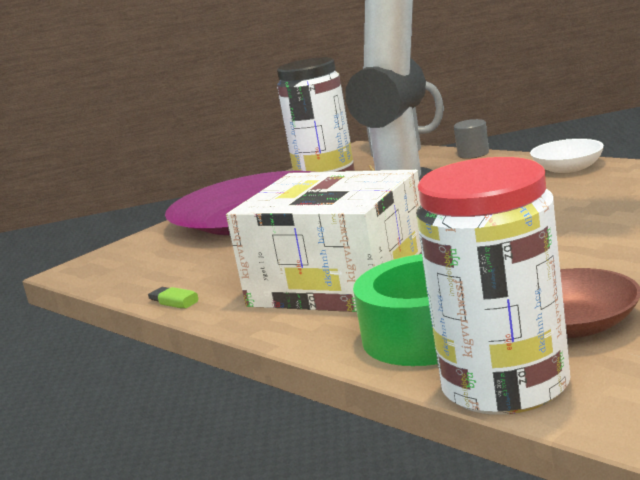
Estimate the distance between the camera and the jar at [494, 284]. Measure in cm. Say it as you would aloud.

Sixty-one centimetres

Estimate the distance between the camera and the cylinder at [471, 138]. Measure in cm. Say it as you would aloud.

One hundred twenty-two centimetres

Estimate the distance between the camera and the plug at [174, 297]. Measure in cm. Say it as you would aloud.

Ninety-two centimetres

